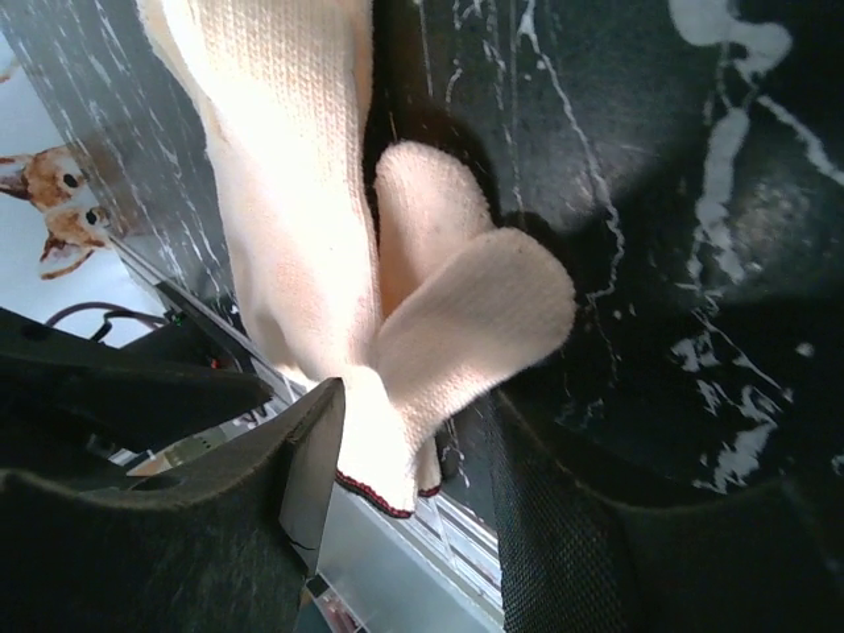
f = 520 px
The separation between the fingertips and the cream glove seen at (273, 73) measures 8.8 centimeters.
